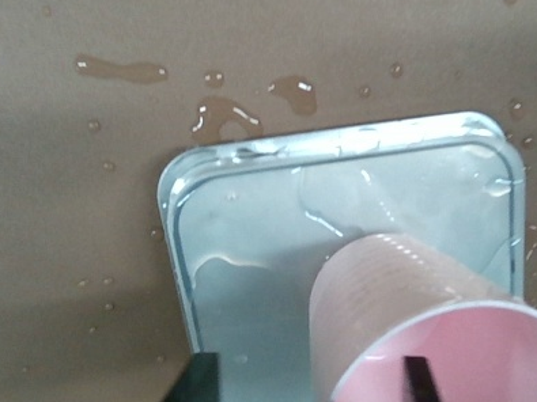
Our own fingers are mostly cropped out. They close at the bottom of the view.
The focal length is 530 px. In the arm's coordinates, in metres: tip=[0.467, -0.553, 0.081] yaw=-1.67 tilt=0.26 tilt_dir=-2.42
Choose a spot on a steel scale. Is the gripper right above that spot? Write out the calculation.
Steel scale: pixel (245, 277)
Going straight down, the gripper lands at: (309, 400)
Offset right in the picture ~ -0.017 m
Offset up in the picture ~ 0.021 m
Picture right, in the arm's axes = (cos(yaw), sin(yaw)) = (cos(-1.67), sin(-1.67)) = (-0.099, -0.995)
Picture up, in the arm's axes = (-sin(yaw), cos(yaw)) = (0.995, -0.099)
Move = offset right * picture right + offset up * picture up = -0.017 * (-0.099, -0.995) + 0.021 * (0.995, -0.099) = (0.023, 0.015) m
Goal = tip + move = (0.467, -0.553) + (0.023, 0.015) = (0.490, -0.538) m
Distance to move = sqrt(0.023**2 + 0.015**2) = 0.027 m
Lined up (within 0.02 m)? 0.027 >= 0.02, so no
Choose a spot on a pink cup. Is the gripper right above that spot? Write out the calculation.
Pink cup: pixel (447, 359)
Going straight down, the gripper lands at: (309, 400)
Offset right in the picture ~ 0.058 m
Offset up in the picture ~ -0.011 m, ignoring height (the point only appears above the landing spot because of the viewpoint)
Picture right, in the arm's axes = (cos(yaw), sin(yaw)) = (cos(-1.67), sin(-1.67)) = (-0.099, -0.995)
Picture up, in the arm's axes = (-sin(yaw), cos(yaw)) = (0.995, -0.099)
Move = offset right * picture right + offset up * picture up = 0.058 * (-0.099, -0.995) + (-0.011) * (0.995, -0.099) = (-0.017, -0.057) m
Goal = tip + move = (0.467, -0.553) + (-0.017, -0.057) = (0.450, -0.610) m
Distance to move = sqrt((-0.017)**2 + (-0.057)**2) = 0.059 m
Lined up (within 0.02 m)? 0.059 >= 0.02, so no
